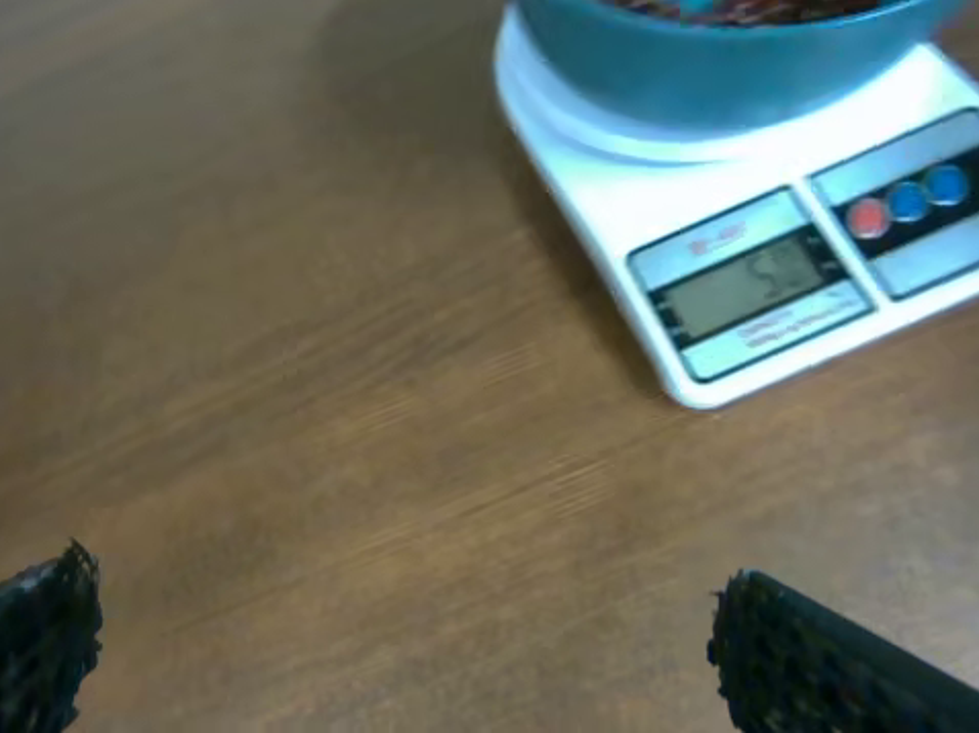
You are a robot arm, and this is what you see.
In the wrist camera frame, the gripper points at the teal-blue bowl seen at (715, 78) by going up.
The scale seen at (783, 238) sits 21cm from the gripper's fingertips.
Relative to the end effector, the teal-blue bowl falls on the right.
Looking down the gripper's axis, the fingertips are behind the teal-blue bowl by 15cm.
